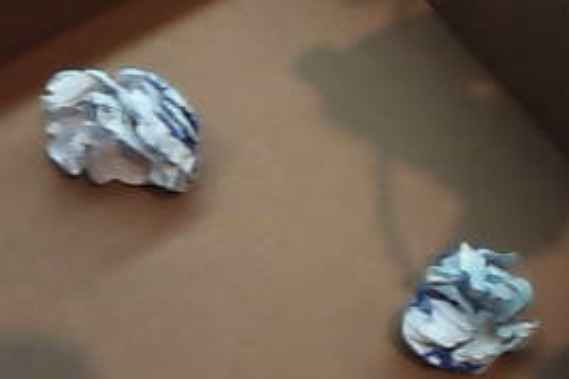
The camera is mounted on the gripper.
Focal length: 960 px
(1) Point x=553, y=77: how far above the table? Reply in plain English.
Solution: Its height is 2.6 cm.
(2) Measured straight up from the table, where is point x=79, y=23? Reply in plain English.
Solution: It's 0.0 cm up.
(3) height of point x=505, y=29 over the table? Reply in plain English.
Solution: Its height is 2.4 cm.
